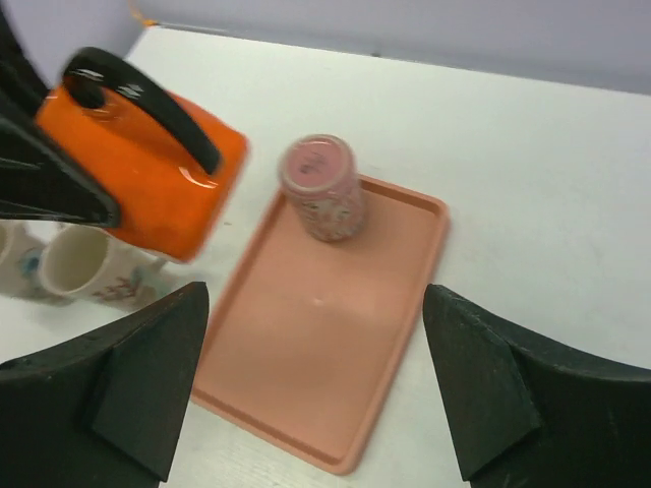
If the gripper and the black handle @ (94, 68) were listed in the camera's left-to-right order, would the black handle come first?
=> Yes
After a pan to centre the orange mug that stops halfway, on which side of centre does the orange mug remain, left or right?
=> Left
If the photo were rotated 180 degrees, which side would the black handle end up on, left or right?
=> Right
